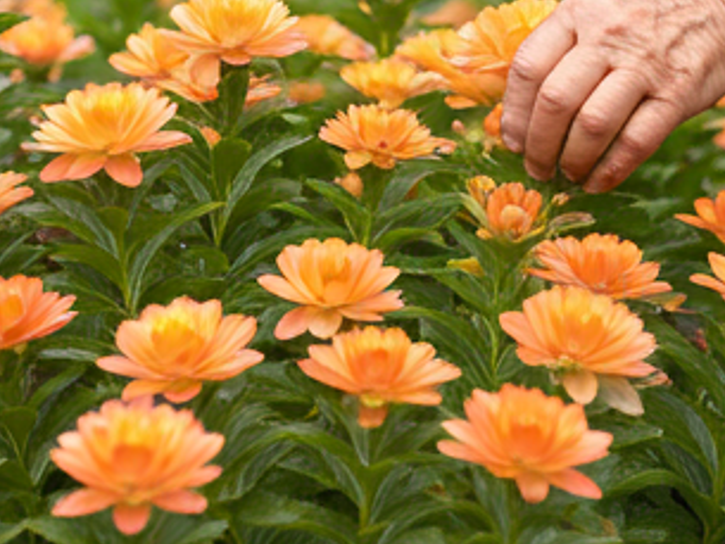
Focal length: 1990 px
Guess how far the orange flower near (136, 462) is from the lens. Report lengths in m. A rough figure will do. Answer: 0.89
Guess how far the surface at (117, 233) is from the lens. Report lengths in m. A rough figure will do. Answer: 1.09
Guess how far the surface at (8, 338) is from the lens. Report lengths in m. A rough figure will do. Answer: 0.99
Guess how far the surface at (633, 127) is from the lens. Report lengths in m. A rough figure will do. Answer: 1.13
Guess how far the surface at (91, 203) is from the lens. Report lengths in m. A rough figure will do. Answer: 1.11
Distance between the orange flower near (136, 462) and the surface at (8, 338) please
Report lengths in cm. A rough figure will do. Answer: 14
